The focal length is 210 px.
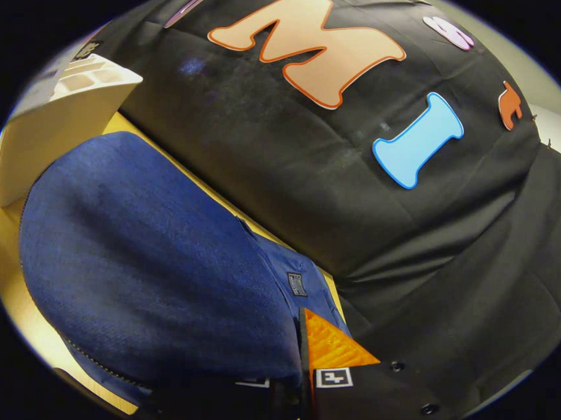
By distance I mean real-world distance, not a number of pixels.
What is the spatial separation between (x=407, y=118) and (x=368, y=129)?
116mm

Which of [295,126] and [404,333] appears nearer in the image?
[295,126]

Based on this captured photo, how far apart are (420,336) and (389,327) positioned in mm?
151

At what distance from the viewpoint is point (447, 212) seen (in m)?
0.49

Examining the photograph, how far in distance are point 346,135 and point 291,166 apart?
0.15 m

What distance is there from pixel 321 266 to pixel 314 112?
0.46 metres

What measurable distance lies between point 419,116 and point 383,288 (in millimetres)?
633

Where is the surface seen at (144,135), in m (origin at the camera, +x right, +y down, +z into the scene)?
(-0.351, -0.220, 0.422)

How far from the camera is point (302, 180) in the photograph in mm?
467

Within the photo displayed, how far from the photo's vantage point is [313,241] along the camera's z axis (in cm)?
53.9

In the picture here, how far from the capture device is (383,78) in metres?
0.35

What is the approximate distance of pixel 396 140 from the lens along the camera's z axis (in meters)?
0.42

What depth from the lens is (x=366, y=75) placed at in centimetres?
34.8

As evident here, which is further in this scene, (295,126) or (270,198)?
(270,198)

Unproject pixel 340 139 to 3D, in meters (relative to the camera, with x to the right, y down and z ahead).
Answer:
(0.129, -0.178, 0.425)

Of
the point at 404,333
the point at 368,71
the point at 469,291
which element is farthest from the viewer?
the point at 404,333

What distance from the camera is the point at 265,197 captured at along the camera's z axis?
0.49 meters

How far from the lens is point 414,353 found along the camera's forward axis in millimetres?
492

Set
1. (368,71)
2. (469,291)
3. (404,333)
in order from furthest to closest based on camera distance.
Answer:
(404,333) > (469,291) > (368,71)

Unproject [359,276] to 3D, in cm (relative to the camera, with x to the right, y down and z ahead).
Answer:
(24.7, 23.6, 59.4)

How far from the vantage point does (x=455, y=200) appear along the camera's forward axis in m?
0.47

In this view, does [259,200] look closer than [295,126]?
No

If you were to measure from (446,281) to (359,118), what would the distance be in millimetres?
728
